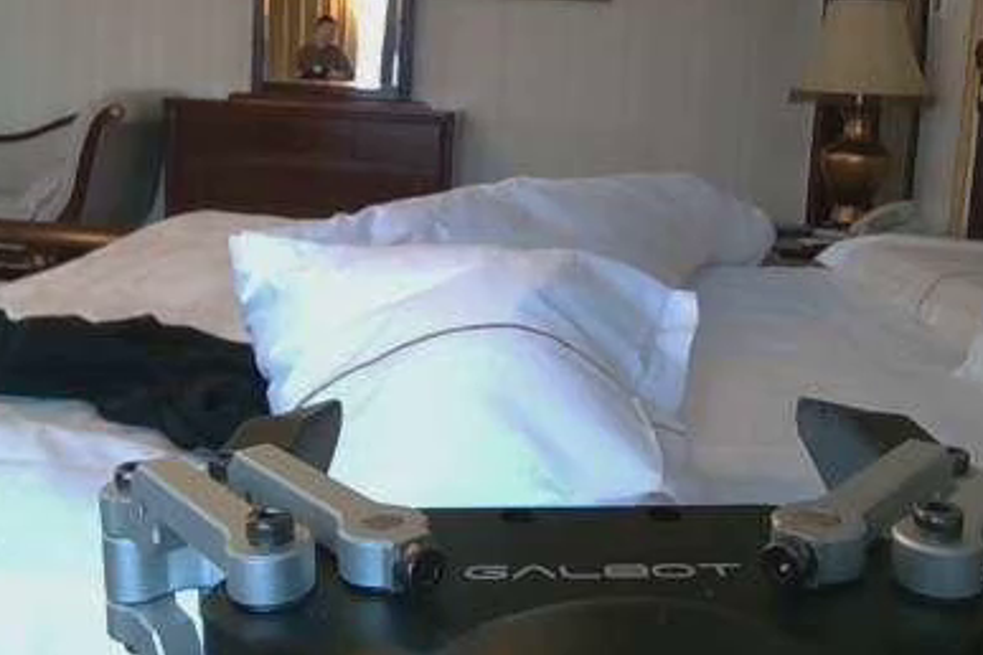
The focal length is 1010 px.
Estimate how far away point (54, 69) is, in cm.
418.4
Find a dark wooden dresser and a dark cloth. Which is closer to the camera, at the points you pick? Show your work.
Dark wooden dresser: pixel (245, 153), depth ≈ 379.3 cm
Dark cloth: pixel (171, 392), depth ≈ 102.5 cm
Compare the depths: 102.5 < 379.3
Closer: dark cloth
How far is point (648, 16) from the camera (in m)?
4.142
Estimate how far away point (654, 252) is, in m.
1.694
